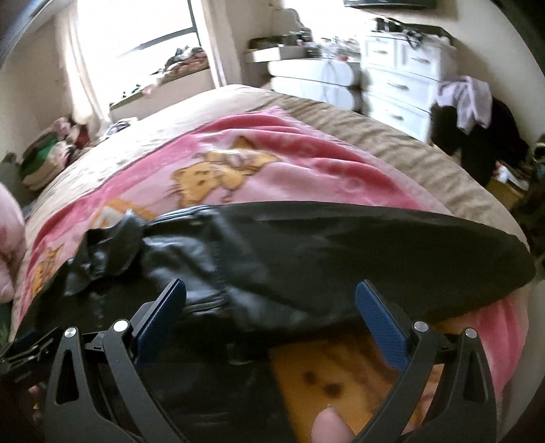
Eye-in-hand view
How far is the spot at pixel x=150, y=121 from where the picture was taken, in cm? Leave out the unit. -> 103.6
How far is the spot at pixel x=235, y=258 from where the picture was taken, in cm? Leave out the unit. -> 21.0
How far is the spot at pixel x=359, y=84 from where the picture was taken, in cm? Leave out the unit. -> 106.3
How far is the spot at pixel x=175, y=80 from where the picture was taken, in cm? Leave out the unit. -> 193.1
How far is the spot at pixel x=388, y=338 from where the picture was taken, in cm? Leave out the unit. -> 6.9
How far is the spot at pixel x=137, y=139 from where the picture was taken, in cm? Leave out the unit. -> 80.6
